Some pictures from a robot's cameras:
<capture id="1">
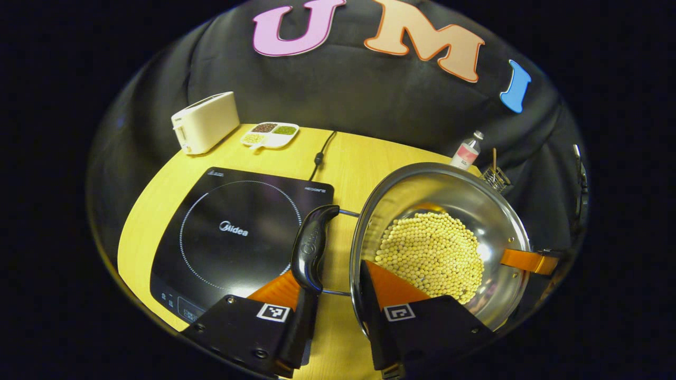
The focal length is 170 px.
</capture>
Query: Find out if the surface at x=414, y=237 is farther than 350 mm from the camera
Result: No.
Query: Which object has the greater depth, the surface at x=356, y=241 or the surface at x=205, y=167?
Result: I think the surface at x=205, y=167.
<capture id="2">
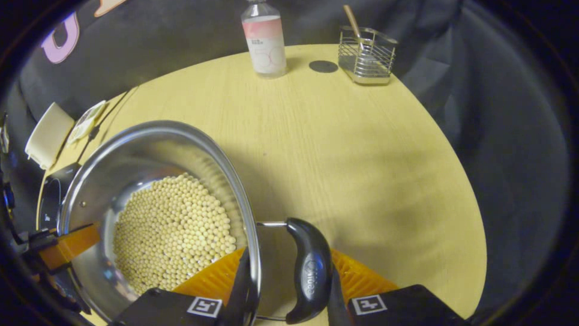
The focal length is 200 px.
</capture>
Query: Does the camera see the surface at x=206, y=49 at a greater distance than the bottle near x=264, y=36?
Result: Yes.
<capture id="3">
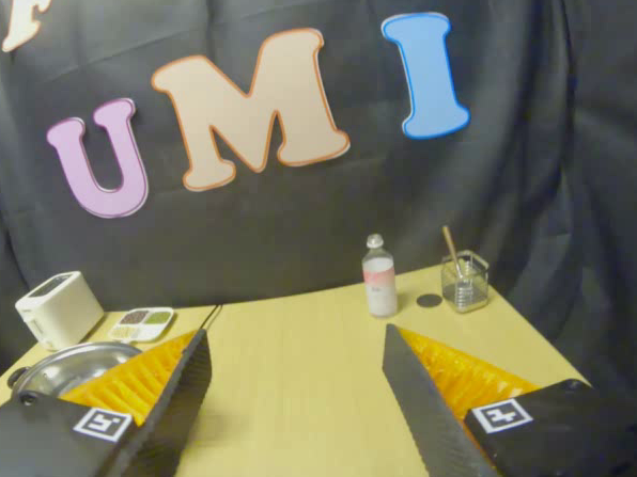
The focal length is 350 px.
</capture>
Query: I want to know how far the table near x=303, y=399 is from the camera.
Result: Approximately 504 mm.
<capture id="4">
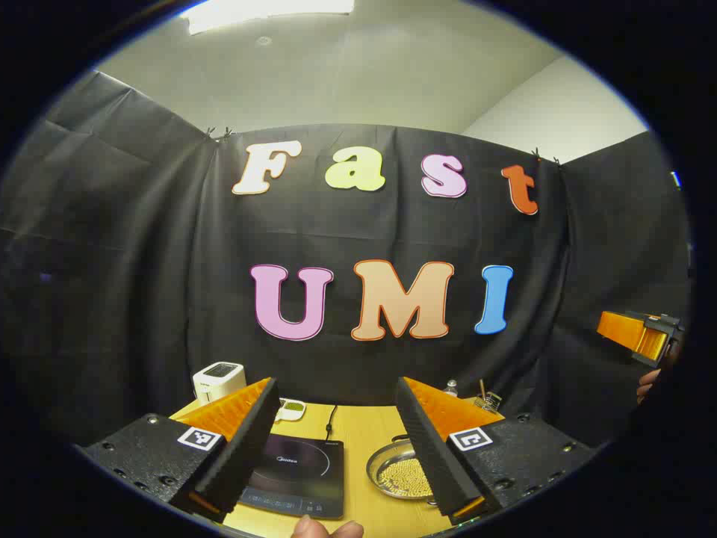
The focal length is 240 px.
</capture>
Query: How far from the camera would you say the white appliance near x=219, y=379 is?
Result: I'd say 549 mm.
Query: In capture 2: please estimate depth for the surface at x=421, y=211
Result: The surface at x=421, y=211 sits about 181 mm away.
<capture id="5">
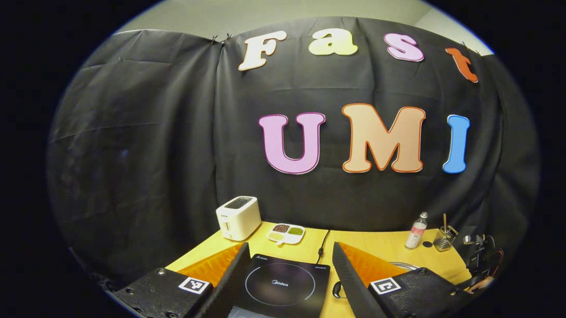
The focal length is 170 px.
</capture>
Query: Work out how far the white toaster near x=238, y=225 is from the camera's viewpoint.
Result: That's 573 mm.
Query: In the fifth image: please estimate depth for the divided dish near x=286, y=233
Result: Around 627 mm.
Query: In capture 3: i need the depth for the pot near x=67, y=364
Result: Approximately 451 mm.
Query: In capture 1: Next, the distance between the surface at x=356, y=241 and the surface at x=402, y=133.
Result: Just about 467 mm.
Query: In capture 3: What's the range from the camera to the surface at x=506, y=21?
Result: Close to 566 mm.
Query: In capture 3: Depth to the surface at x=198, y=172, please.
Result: Around 697 mm.
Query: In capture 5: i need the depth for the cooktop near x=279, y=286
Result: 317 mm.
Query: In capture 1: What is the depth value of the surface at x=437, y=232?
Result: Roughly 192 mm.
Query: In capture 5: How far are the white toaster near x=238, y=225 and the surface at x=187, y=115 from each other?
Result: They're about 645 mm apart.
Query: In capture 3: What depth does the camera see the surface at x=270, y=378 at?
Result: Maybe 565 mm.
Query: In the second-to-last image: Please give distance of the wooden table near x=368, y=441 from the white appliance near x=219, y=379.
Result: approx 487 mm
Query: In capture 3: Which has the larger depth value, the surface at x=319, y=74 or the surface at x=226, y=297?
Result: I'd go with the surface at x=226, y=297.
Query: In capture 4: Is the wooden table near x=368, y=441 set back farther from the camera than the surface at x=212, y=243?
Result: No.
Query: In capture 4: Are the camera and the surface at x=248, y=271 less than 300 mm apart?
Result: No.
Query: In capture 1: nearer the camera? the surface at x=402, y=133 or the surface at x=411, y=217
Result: The surface at x=411, y=217 is nearer.
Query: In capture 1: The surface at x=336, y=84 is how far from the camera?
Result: Around 365 mm.
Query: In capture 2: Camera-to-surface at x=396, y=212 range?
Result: It's 183 mm away.
